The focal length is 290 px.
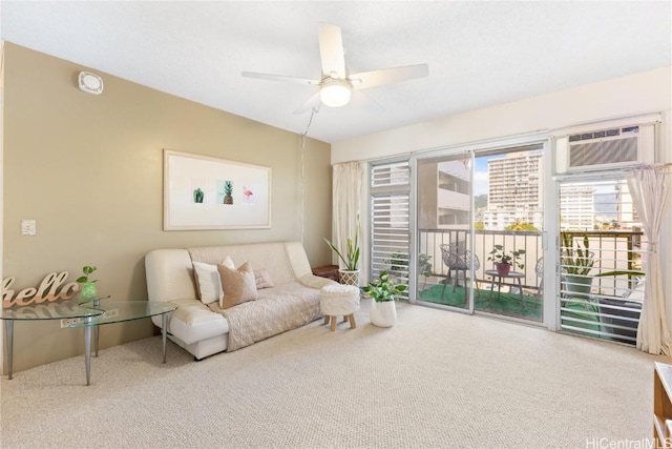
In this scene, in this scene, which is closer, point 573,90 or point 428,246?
point 573,90

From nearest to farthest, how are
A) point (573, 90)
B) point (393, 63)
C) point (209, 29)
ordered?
point (209, 29)
point (393, 63)
point (573, 90)

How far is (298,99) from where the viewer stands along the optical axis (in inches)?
129

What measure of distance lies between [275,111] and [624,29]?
3213mm

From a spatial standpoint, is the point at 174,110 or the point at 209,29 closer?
the point at 209,29

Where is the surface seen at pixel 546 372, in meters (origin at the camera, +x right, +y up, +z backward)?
(1.67, -1.17, -2.29)

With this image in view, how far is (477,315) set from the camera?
12.2 ft

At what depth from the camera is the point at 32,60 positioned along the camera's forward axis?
2.34 meters

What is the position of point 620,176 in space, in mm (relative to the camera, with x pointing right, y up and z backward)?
(2737, 465, -2785)

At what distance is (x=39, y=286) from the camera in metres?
2.37

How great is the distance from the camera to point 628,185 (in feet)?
8.91

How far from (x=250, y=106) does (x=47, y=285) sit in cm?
257

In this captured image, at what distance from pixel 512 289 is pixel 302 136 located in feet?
12.3

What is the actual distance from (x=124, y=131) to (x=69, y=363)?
2119 mm

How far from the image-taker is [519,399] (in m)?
1.95

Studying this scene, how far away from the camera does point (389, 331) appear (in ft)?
10.4

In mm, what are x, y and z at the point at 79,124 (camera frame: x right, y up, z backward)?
(-2287, 888, -2574)

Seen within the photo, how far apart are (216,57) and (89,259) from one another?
214 centimetres

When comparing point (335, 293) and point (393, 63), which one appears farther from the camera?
point (335, 293)

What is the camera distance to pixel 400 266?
443cm

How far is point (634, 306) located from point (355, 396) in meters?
2.92

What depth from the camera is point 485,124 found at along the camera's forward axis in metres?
3.53

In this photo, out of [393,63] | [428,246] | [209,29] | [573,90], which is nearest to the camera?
[209,29]
